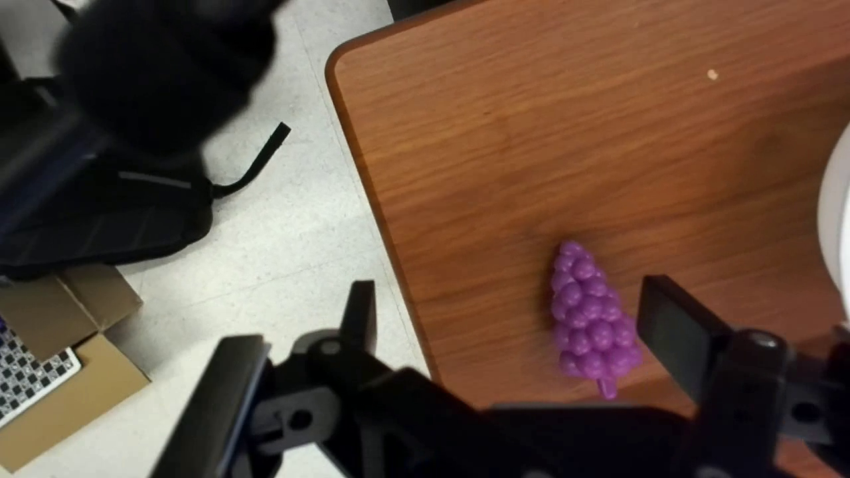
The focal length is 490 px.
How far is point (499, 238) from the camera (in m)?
0.27
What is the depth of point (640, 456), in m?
0.08
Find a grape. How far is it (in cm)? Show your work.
Position in the image: (592, 313)
Opposite edges: (554, 325), (625, 313)
Size in the image = √((625 − 554)² + (325 − 313)²) = 72 px
Actual size ≈ 3.7 cm
Depth = focal length × actual size / size in the image = 490 × 3.7 / 72 = 25.2 cm
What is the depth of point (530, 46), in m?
0.25
